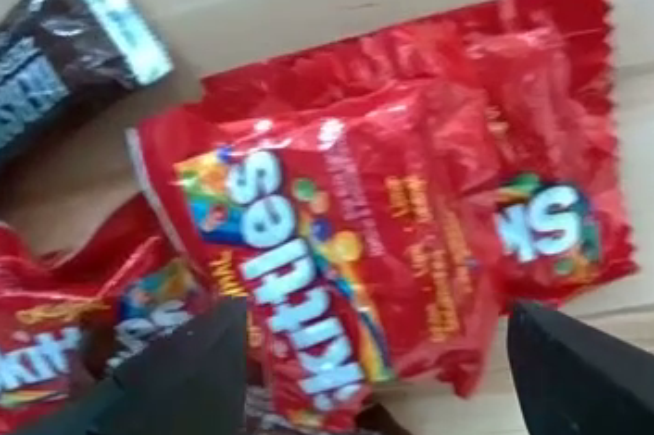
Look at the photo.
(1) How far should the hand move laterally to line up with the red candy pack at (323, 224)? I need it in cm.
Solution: left: 1.1 centimetres
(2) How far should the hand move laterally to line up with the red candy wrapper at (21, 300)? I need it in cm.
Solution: left: 7.8 centimetres
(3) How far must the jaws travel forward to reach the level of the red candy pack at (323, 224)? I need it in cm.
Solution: 1.1 centimetres
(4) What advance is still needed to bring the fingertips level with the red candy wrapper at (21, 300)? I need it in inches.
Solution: 0.9 inches
